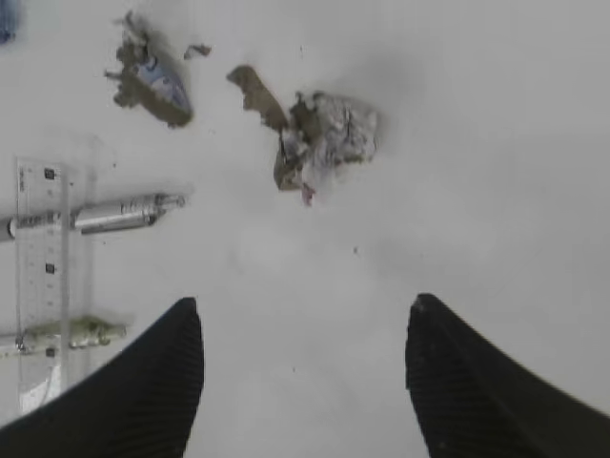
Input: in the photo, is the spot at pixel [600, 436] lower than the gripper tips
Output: yes
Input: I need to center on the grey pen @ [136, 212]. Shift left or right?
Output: left
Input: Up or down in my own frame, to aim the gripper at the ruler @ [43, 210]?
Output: down
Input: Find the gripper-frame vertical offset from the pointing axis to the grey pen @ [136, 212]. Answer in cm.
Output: down 2.6
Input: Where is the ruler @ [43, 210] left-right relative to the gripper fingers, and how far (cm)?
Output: left 13.1
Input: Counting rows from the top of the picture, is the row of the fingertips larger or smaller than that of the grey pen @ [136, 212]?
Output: larger
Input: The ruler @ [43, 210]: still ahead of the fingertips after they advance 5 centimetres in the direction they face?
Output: yes
